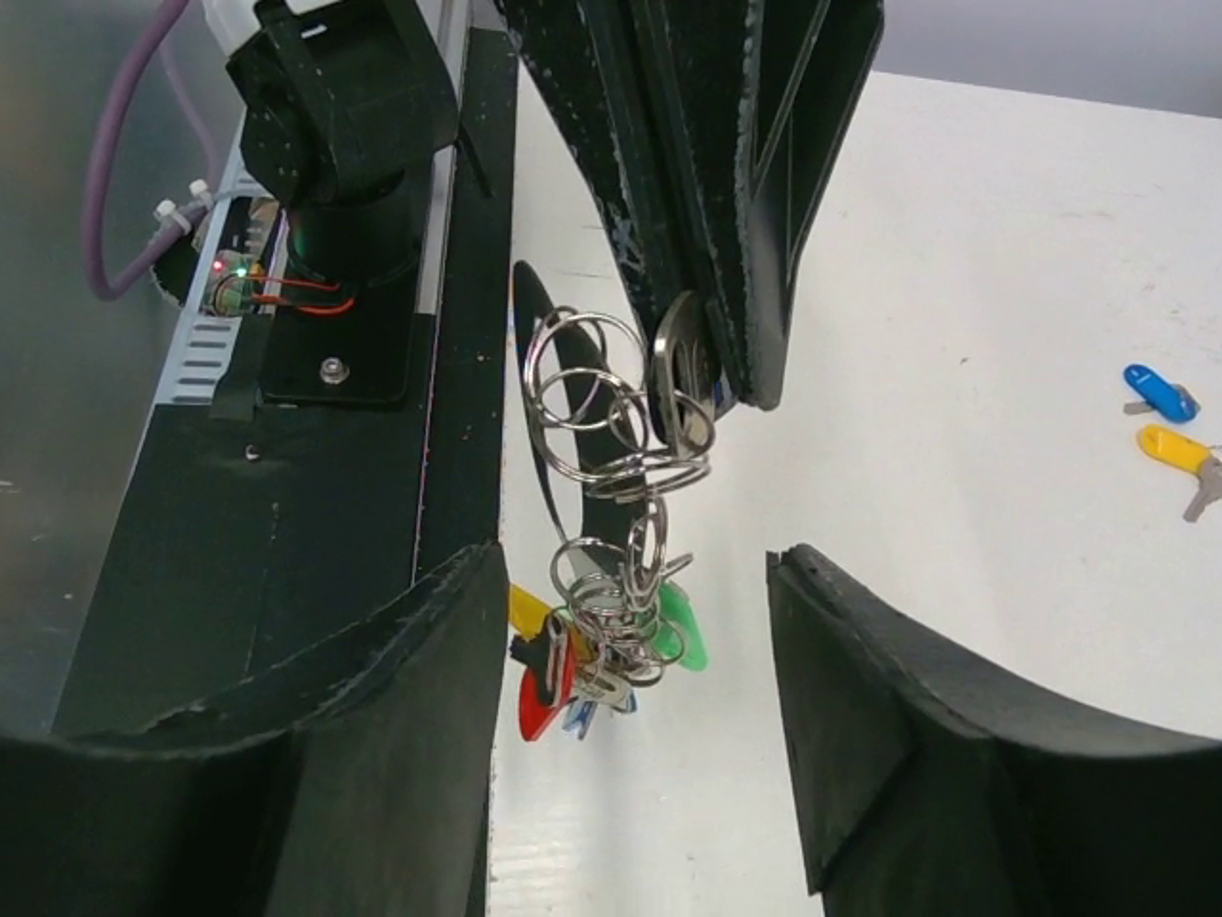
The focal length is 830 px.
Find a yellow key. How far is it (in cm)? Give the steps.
Location: (1169, 447)
Endpoints: (1141, 434), (1201, 462)
Size in pixels = sqrt((1201 - 1141)^2 + (462 - 434)^2) = 66 px
Actual size: about 3.9 cm
Depth = focal length * actual size / size in pixels = 830 * 3.9 / 66 = 49.0 cm
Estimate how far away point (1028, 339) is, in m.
0.520
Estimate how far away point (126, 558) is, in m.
0.350
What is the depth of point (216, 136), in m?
0.496
